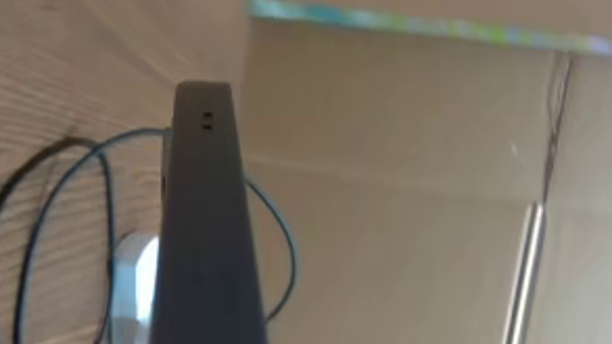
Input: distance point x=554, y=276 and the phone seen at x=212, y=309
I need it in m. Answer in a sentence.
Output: It's about 0.969 metres.
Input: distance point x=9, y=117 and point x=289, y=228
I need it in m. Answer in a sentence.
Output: It's about 0.683 metres.
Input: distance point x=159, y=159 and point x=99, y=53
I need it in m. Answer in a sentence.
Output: It's about 0.185 metres.
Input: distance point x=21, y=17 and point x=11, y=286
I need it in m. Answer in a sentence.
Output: It's about 0.145 metres.
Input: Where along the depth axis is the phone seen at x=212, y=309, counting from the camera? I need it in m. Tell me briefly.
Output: 0.076 metres, roughly.
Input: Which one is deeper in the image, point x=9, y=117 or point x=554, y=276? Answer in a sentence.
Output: Point x=554, y=276 is the more distant one.
